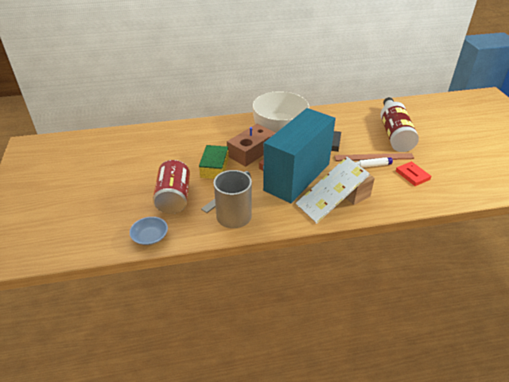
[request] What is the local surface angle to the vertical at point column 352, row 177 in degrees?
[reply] 62
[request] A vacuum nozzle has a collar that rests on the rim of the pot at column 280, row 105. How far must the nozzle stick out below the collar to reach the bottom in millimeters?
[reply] 64
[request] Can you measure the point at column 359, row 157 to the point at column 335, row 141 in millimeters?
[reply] 80
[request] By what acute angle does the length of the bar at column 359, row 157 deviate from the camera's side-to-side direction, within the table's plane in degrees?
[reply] 3
